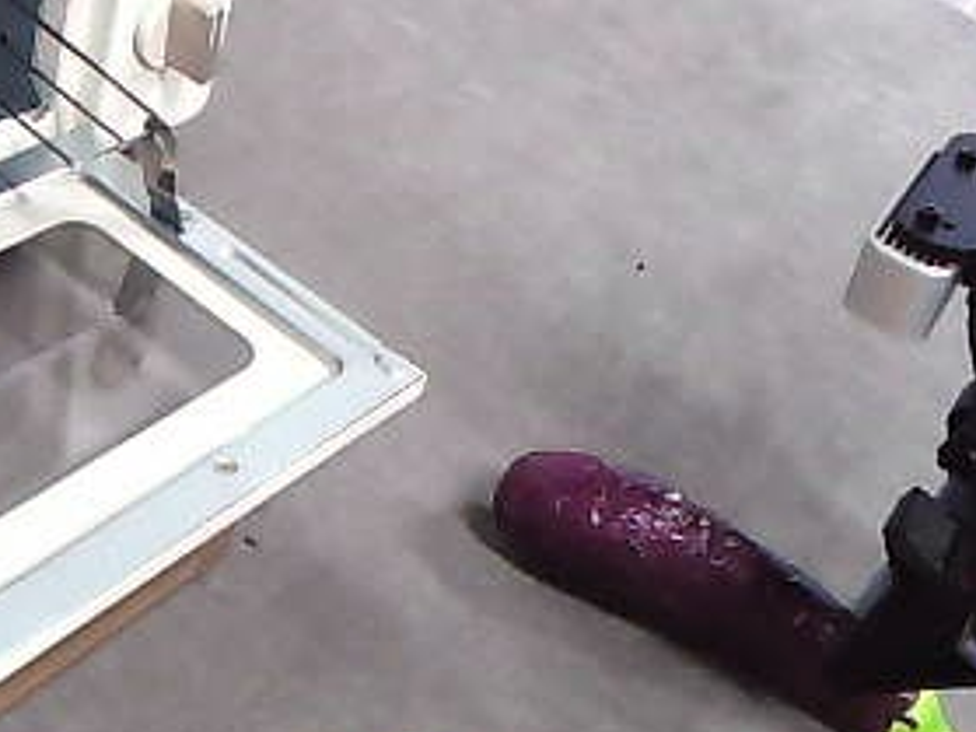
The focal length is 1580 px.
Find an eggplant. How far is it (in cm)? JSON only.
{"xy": [620, 537], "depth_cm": 50.6}
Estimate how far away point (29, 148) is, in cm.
55.5
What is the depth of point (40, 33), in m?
0.541
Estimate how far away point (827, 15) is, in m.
0.851
